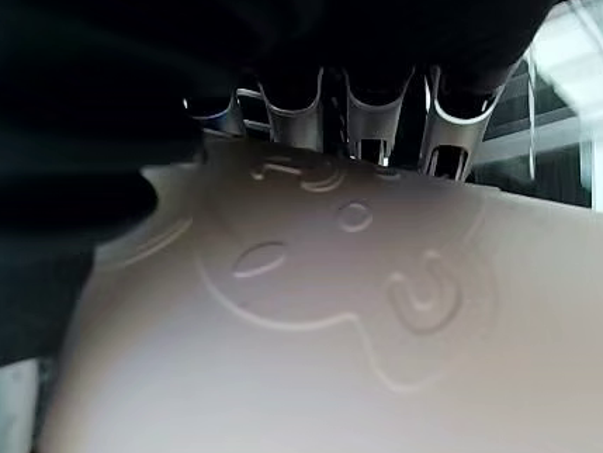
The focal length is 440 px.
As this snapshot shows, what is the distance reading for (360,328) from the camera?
72 millimetres

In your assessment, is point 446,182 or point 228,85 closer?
point 228,85

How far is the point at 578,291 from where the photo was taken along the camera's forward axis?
0.238 feet

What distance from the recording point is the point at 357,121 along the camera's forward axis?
0.425 ft

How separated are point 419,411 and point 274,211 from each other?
0.143 ft

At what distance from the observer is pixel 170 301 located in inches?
3.04

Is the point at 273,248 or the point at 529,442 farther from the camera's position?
the point at 273,248

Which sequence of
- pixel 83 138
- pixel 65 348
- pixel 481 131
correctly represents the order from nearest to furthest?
pixel 83 138 → pixel 65 348 → pixel 481 131

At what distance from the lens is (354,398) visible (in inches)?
2.60

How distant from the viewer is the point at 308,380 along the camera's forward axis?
2.68 inches

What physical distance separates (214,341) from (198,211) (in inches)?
1.01

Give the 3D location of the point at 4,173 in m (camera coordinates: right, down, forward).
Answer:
(-0.031, -0.005, 0.049)

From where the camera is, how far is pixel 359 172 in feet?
0.30

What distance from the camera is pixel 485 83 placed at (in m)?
0.09

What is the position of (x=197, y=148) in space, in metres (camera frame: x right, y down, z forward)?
(-0.016, -0.012, 0.069)

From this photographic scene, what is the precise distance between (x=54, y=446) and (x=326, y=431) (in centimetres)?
4.6

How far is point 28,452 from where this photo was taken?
7.2cm

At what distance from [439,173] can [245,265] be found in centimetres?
7.4

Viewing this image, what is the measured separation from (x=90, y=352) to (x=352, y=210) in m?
0.05

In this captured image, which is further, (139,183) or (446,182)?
(446,182)

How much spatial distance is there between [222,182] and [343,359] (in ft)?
0.14

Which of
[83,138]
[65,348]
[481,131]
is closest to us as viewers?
[83,138]

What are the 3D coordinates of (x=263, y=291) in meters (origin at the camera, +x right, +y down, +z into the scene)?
(-0.006, 0.011, 0.077)
